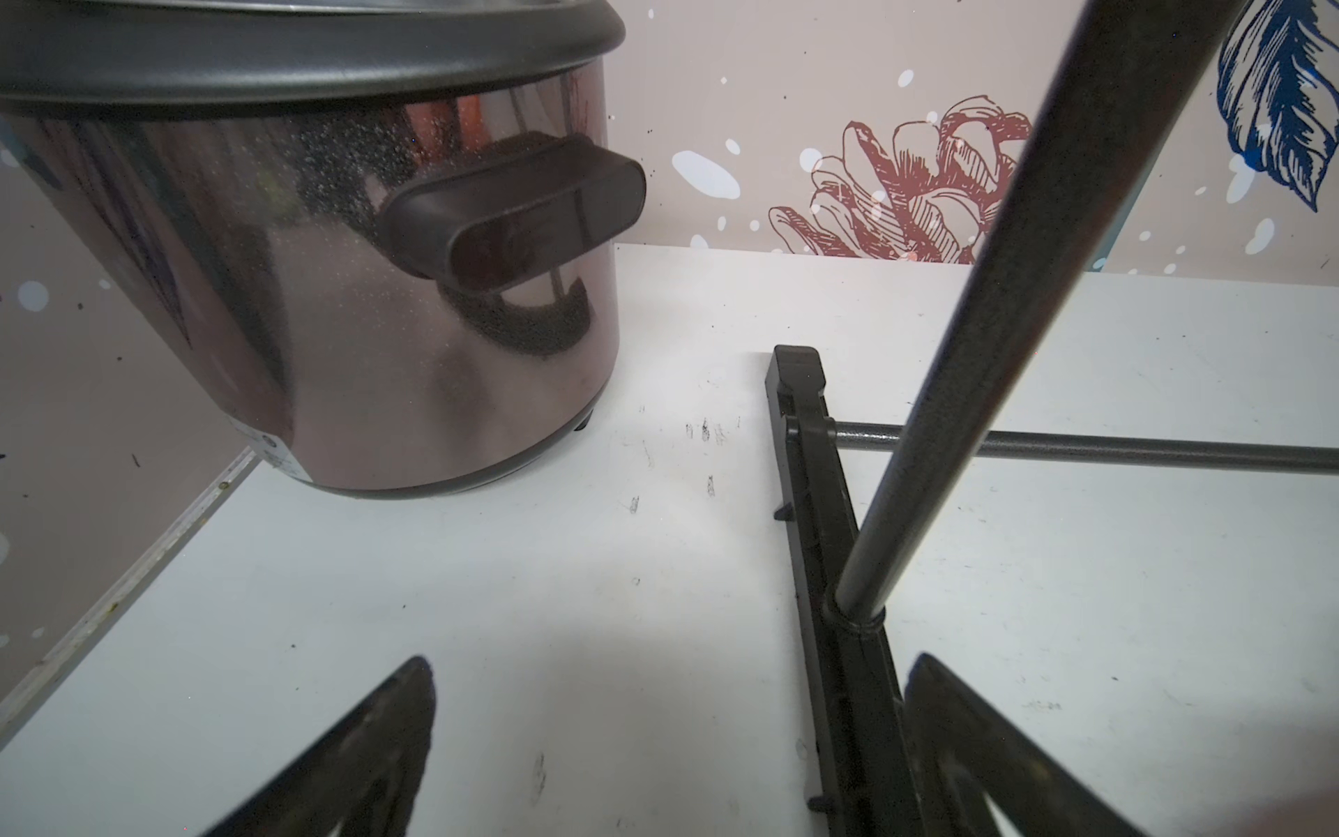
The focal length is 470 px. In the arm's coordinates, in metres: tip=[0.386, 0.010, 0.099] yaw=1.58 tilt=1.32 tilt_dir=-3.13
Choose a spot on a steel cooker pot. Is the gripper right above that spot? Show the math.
Steel cooker pot: at (326, 289)
Where the gripper would land: (662, 791)
Offset right in the image: about -0.100 m
Offset up in the image: about 0.086 m
Image right, in the arm's axes = (cos(yaw), sin(yaw)) = (cos(1.58), sin(1.58)) = (-0.009, 1.000)
Image up, in the arm's axes = (-sin(yaw), cos(yaw)) = (-1.000, -0.009)
Move = offset right * image right + offset up * image up = -0.100 * (-0.009, 1.000) + 0.086 * (-1.000, -0.009) = (-0.085, -0.101) m
Target = tip + move = (0.386, 0.010) + (-0.085, -0.101) = (0.301, -0.091) m
Distance to move = sqrt((-0.085)^2 + (-0.101)^2) = 0.132 m
Lined up (within 0.02 m)? 0.132 >= 0.02, so no
